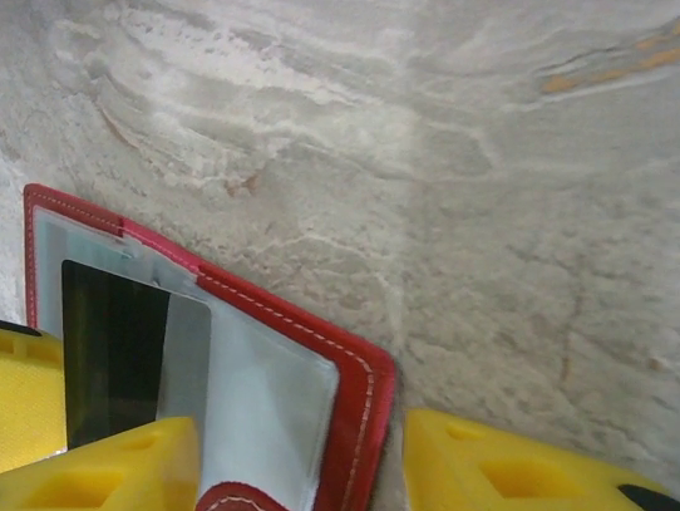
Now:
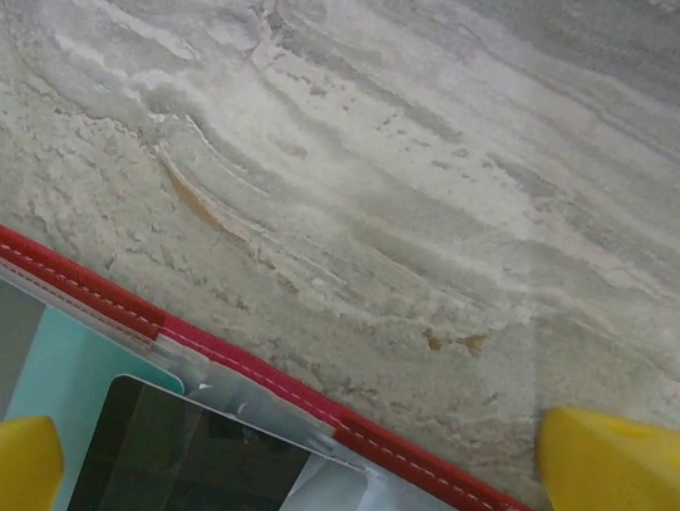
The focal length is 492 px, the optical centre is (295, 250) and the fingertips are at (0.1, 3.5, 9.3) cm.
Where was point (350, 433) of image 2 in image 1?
[204, 278]
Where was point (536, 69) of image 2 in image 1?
out of view
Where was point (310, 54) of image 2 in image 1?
[142, 5]
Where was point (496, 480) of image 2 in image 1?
[285, 298]
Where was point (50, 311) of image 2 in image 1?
[69, 233]
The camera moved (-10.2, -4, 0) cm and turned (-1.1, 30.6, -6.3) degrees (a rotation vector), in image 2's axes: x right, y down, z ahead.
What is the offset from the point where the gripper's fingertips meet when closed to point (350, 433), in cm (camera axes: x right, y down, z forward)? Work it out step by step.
Same point in image 1: (204, 278)
Lens distortion: small
With the camera's turn undone = (204, 278) rotated by (1.1, -30.6, 6.3) degrees = (-136, 244)
Disparity in x = -136 - 350 = -486 px
Pixels from centre = -136 - 295 = -431 px
Depth = (focal length * move right - pixels from centre * move ahead) / disparity = (492 * (-10.2) - (-431) * 0) / (-486) = (-5018.4 - 0) / (-486) = -5018.4 / (-486) = 10.3 cm
Right of the camera = (x - centre x) * depth / focal length = (350 - 295) * 10.3 / 492 = 1.2 cm
Down from the camera = (y - centre y) * depth / focal length = (433 - 250) * 10.3 / 492 = 3.8 cm
Offset = (right, down, depth) - fingertips = (1.2, 3.8, 10.3) - (0.1, 3.5, 9.3) = (1.1, 0.3, 1.0) cm
Would closing now pinch that exact spot? maybe
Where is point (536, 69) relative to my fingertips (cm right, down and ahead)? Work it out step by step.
Same point in image 1: out of view, so can't triangulate
Depth by eye: about 8.8 cm
Right of the camera = (x - centre x) * depth / focal length = (536 - 295) * 8.8 / 492 = 4.3 cm
Down from the camera = (y - centre y) * depth / focal length = (69 - 250) * 8.8 / 492 = -3.2 cm
Offset = (right, down, depth) - fingertips = (4.3, -3.2, 8.8) - (0.1, 3.5, 9.3) = (4.2, -6.7, -0.5) cm
Would closing now pinch that exact spot? no
